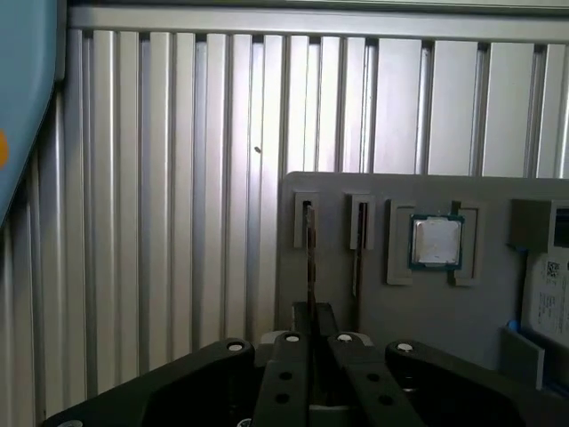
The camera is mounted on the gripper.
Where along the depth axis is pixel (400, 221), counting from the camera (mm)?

238 millimeters.

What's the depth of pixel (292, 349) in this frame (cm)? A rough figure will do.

11 centimeters.

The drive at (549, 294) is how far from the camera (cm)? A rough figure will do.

22 centimeters.

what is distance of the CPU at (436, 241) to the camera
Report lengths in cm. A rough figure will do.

24 centimeters.

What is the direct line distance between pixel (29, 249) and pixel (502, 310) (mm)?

348 millimeters.

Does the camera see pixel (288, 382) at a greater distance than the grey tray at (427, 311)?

No.

